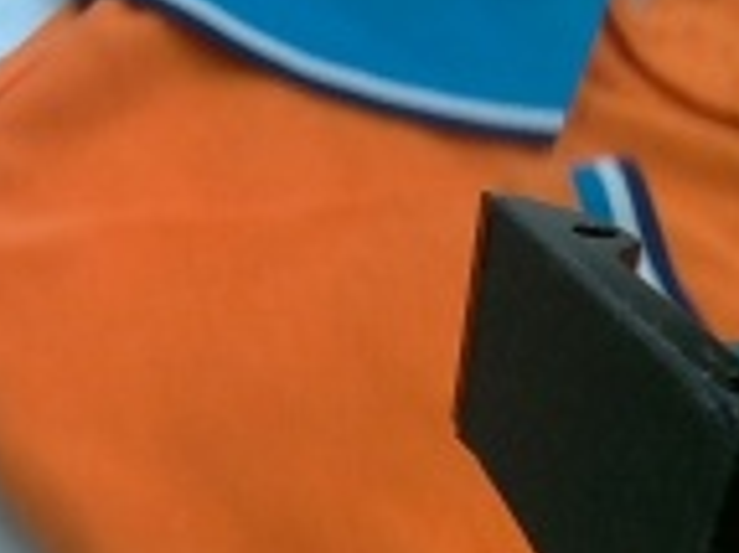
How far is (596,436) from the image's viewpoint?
94 mm

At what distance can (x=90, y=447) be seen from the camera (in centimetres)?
18.5

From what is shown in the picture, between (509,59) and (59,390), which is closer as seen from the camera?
(59,390)

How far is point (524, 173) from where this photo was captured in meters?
0.249

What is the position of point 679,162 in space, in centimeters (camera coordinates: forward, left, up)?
(26.0, -6.2, 2.4)

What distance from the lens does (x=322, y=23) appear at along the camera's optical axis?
0.252 meters

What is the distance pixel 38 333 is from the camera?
19.4cm

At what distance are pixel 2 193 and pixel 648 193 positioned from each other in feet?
0.437

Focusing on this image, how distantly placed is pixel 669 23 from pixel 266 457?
5.81 inches

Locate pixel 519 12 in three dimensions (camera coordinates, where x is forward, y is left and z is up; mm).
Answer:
(260, -31, 58)

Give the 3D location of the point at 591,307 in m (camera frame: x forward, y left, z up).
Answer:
(0.095, -0.017, -0.002)

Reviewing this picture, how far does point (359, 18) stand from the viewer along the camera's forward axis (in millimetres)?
254

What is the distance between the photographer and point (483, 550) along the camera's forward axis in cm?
19.9

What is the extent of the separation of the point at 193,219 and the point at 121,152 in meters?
0.022

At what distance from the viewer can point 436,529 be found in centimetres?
19.9

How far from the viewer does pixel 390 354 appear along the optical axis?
21.6cm

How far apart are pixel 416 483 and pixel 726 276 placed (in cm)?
8.2

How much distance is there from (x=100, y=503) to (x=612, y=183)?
13.0 centimetres

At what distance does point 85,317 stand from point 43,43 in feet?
0.243
